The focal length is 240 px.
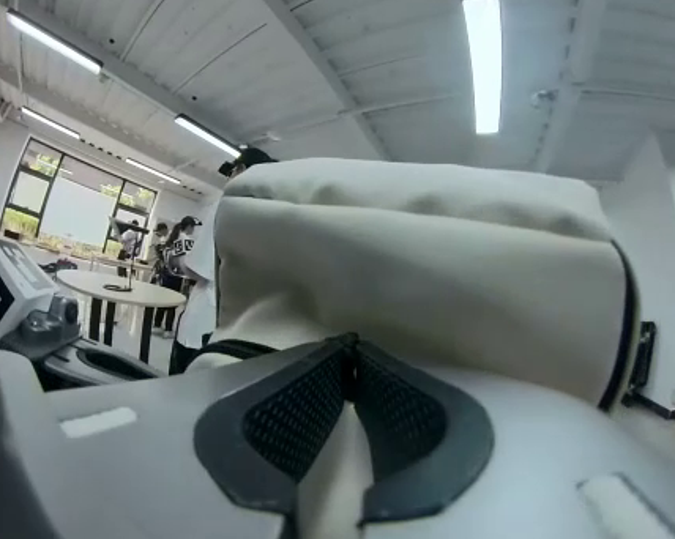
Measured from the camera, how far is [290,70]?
171.1 centimetres

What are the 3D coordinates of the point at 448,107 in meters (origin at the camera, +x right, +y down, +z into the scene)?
(1.118, -1.596, 1.882)

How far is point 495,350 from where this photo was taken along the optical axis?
10.1 centimetres

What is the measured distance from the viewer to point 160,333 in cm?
275.2

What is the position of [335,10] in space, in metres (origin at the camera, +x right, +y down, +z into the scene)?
(-0.052, -1.799, 1.075)

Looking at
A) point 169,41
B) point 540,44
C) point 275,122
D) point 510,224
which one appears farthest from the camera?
point 275,122

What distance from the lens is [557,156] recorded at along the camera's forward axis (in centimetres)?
203.1

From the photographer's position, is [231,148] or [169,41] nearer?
[169,41]

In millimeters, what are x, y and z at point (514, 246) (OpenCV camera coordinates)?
(65, -6, 74)

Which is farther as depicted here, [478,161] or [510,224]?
[478,161]

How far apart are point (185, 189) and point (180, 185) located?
150 millimetres

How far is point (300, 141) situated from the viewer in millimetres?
2931

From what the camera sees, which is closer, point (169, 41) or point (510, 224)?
point (510, 224)

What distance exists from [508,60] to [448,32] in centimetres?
57.1

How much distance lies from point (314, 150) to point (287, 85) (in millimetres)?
1205

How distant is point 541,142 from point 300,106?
285.8 centimetres

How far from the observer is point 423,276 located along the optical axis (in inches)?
3.60

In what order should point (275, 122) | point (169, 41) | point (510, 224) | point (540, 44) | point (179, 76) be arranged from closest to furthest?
1. point (510, 224)
2. point (540, 44)
3. point (169, 41)
4. point (179, 76)
5. point (275, 122)

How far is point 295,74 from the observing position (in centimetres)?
176.6

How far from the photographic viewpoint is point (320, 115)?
234.4cm

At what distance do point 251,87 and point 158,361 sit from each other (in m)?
2.969

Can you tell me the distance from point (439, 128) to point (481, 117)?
90.1 centimetres

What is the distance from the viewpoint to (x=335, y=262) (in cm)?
11.5
